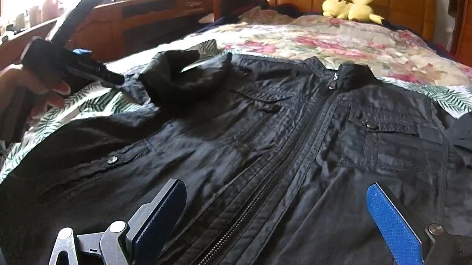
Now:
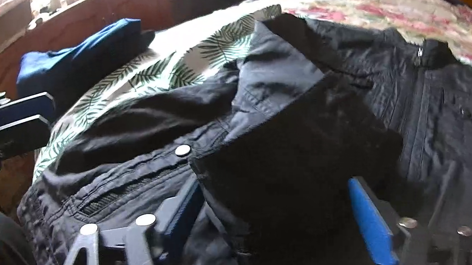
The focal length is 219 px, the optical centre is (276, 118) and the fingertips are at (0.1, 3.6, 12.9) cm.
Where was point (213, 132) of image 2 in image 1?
[137, 148]
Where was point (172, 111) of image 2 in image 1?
[108, 132]
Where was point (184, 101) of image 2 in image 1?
[118, 124]
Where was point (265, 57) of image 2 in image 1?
[183, 89]
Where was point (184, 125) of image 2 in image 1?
[117, 143]
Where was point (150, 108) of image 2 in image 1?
[91, 128]
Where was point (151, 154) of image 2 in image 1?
[91, 163]
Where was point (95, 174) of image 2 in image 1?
[48, 176]
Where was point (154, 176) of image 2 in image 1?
[90, 176]
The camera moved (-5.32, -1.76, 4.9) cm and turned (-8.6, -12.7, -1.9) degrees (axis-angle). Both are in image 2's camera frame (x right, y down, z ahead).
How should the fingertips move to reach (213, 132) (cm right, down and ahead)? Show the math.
In image 1: (137, 148)
Lens distortion: too large to triangulate
Depth by eye ≈ 20.8 cm
Right of the camera ≈ -6.2 cm
Down from the camera ≈ 1.4 cm
From the fingertips = (right, down, depth) - fingertips = (-6.2, 1.4, 20.8) - (0.1, 3.6, 12.9) = (-6.3, -2.2, 7.9) cm
Is that point where the fingertips would close? no
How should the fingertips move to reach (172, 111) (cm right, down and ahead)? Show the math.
In image 1: (108, 132)
Lens distortion: too large to triangulate
Depth by eye ≈ 21.2 cm
Right of the camera ≈ -10.9 cm
Down from the camera ≈ -0.7 cm
From the fingertips = (right, down, depth) - fingertips = (-10.9, -0.7, 21.2) - (0.1, 3.6, 12.9) = (-11.0, -4.3, 8.3) cm
Is that point where the fingertips would close? no
